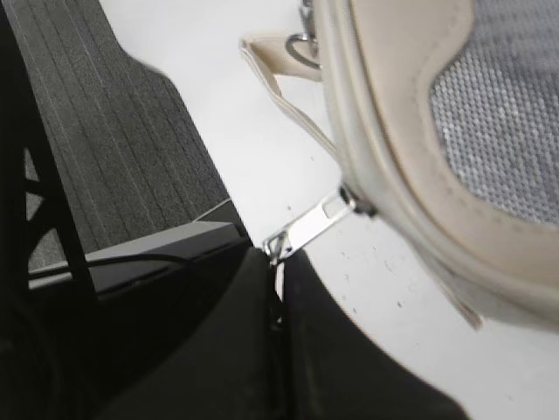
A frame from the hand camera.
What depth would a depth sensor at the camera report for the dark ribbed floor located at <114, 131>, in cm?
124.8 cm

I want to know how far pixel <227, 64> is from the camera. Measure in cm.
29.1 cm

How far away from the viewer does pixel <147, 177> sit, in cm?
119.2 cm

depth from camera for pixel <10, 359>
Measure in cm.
29.8 cm

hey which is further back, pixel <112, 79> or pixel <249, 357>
pixel <112, 79>

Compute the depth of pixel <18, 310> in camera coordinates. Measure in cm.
29.4 cm

